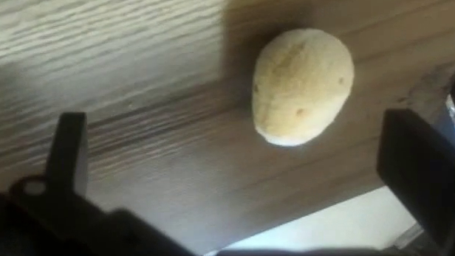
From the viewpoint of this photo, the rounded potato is 8 inches away.
